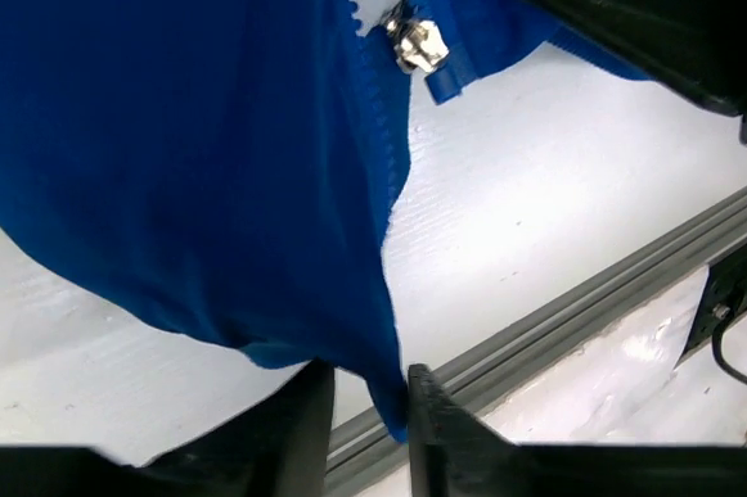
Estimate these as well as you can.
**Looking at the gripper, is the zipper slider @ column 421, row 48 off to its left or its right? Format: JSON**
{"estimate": "right"}

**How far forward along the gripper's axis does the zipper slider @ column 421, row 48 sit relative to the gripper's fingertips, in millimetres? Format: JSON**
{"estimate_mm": 59}

